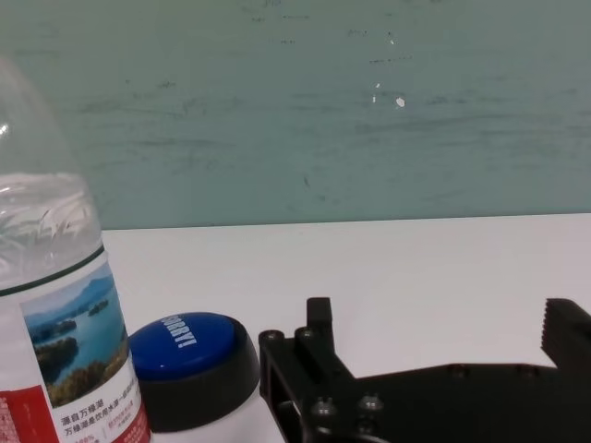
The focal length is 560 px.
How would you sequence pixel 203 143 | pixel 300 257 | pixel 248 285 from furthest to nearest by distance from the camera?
pixel 203 143 → pixel 300 257 → pixel 248 285

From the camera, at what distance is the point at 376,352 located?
369mm

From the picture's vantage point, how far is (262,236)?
24.19 inches

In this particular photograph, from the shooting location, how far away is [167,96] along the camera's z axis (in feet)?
2.03

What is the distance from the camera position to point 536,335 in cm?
36.8

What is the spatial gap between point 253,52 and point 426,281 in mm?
300

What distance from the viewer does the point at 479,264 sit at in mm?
488

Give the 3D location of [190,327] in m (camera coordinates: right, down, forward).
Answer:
(-0.066, 0.057, 0.328)

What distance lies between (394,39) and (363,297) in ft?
0.88

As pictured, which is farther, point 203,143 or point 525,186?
point 203,143

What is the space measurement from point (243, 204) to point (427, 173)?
210mm

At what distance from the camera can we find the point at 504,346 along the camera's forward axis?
0.36 meters

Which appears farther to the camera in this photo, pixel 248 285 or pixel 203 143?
pixel 203 143

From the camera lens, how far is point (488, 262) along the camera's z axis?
49.0 centimetres

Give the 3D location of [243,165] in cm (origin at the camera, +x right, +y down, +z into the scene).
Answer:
(-6.9, -7.2, 63.1)

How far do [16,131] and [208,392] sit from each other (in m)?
0.17

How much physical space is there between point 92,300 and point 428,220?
462 millimetres

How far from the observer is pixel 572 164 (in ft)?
1.86

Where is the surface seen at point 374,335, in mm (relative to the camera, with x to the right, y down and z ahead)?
(49, 74, 389)

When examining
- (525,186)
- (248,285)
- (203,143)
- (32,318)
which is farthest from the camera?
(203,143)

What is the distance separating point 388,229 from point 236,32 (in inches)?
10.18

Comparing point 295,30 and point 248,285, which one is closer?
point 248,285

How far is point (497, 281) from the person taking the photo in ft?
1.48
